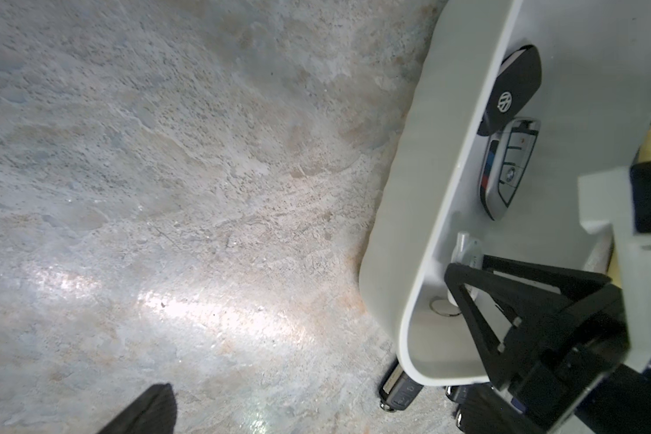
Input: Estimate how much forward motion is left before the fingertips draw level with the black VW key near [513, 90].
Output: 161 millimeters
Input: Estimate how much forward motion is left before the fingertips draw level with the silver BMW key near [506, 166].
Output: 163 millimeters
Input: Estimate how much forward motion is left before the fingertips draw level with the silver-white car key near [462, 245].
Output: 143 millimeters
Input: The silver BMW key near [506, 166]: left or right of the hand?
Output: right
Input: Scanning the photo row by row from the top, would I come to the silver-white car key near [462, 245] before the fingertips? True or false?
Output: true
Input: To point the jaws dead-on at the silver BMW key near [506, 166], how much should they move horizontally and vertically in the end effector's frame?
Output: right 148 millimeters and up 25 millimeters
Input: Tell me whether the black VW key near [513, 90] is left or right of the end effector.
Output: right
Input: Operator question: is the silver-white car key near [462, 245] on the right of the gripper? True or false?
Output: true
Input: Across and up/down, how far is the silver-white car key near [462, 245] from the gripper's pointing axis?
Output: right 118 millimeters and down 30 millimeters
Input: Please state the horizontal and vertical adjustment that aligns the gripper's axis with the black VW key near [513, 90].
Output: right 137 millimeters and up 76 millimeters
